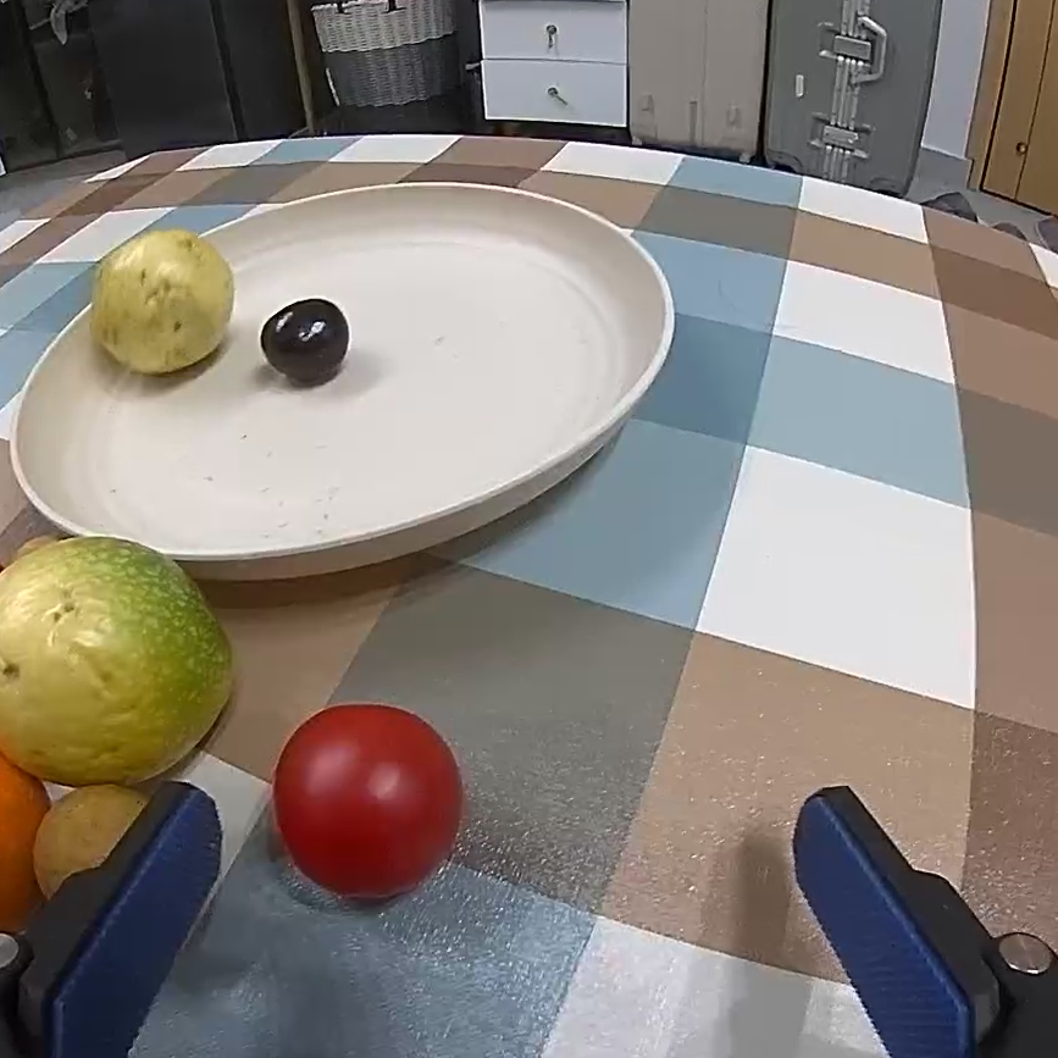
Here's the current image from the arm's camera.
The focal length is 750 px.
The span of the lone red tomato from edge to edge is 3 centimeters.
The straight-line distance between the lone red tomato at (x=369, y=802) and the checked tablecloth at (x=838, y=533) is 13 centimeters.
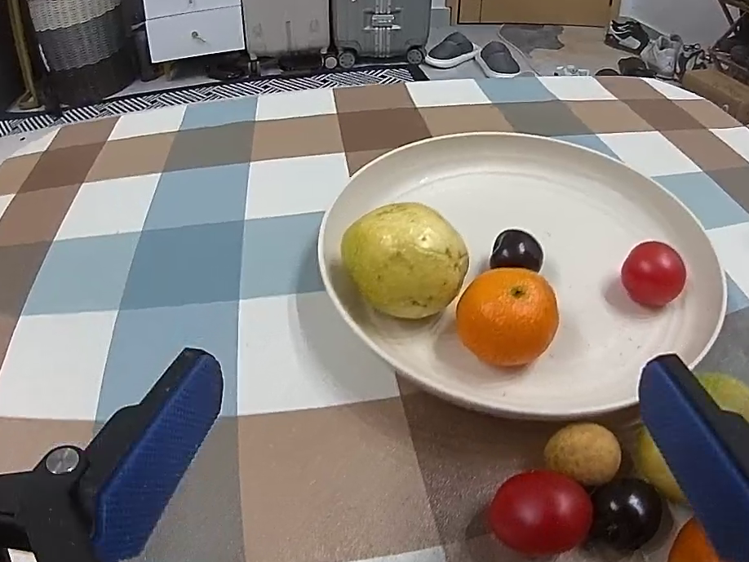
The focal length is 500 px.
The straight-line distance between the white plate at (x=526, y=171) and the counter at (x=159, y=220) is 23 centimeters.
